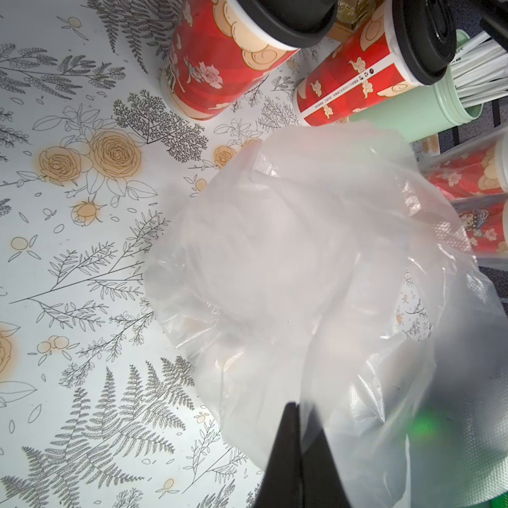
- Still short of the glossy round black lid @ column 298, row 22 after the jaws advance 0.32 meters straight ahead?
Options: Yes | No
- No
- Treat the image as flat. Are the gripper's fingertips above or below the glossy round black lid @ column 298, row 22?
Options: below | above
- below
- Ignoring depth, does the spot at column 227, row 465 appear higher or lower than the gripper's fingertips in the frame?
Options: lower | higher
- lower
